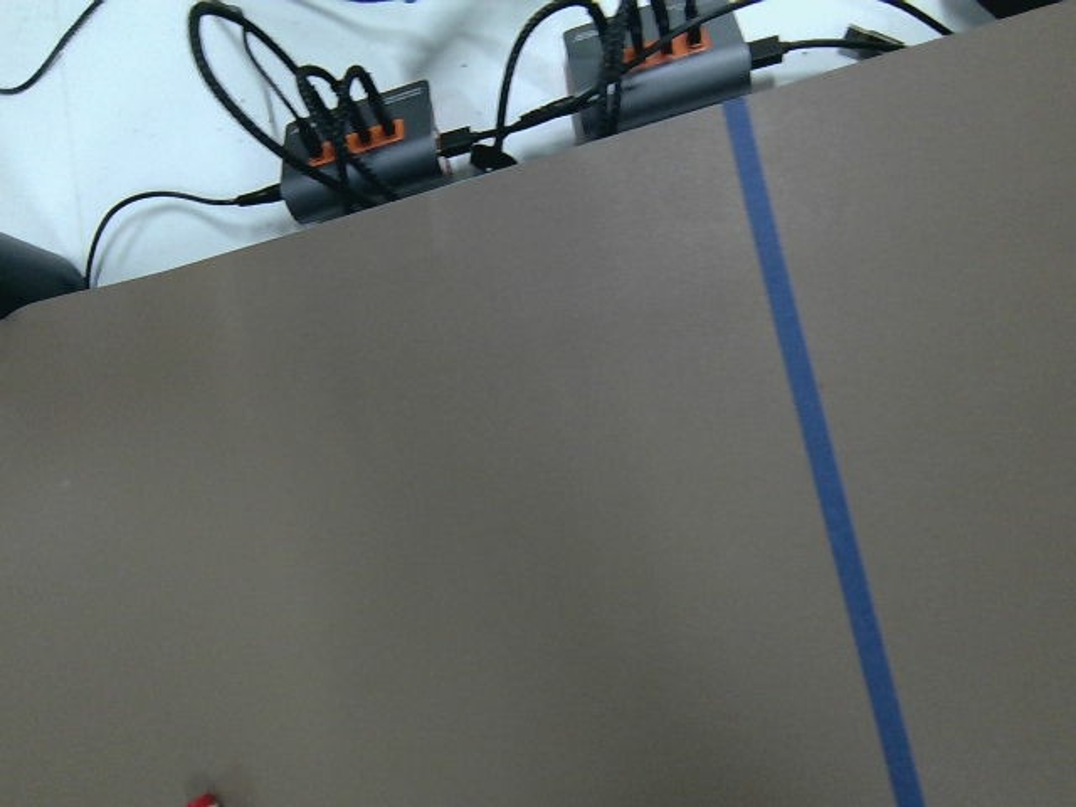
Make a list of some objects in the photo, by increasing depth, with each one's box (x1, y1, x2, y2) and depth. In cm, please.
blue tape strip: [723, 99, 925, 807], 31.7 cm
black cable: [599, 0, 637, 136], 37.8 cm
black cable: [338, 86, 373, 146], 41.8 cm
black cable: [336, 66, 400, 202], 41.8 cm
black cable: [84, 185, 282, 289], 44.4 cm

